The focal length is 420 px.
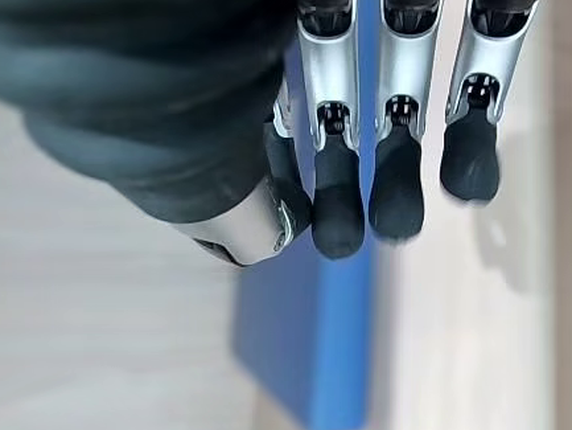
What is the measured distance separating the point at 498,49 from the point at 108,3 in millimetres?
105

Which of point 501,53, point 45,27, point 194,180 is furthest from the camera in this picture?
point 501,53

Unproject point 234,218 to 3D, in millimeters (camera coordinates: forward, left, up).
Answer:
(83, 10, -1)

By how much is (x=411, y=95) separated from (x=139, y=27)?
0.101m

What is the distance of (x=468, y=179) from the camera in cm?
11.0

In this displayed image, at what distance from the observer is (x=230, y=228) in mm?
85

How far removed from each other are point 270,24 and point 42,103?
3.0 cm

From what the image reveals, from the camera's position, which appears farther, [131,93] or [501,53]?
[501,53]

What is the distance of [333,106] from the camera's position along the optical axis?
12.6 cm

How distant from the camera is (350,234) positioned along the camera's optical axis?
11.3 centimetres

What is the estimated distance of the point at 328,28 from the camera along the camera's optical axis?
108 mm

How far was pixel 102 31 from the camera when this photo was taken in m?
0.046

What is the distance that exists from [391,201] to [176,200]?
6.4 centimetres

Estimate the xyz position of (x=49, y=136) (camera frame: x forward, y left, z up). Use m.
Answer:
(0.058, 0.032, 0.011)

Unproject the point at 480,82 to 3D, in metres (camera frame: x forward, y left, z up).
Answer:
(0.116, -0.056, 0.038)

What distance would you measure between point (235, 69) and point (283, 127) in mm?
84

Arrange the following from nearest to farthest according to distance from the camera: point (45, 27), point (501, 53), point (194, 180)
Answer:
1. point (45, 27)
2. point (194, 180)
3. point (501, 53)

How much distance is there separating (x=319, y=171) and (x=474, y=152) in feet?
0.145

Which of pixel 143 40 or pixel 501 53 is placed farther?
pixel 501 53

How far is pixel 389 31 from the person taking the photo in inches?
4.64

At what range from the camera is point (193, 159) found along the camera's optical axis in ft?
0.200

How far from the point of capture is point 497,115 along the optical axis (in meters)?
0.119
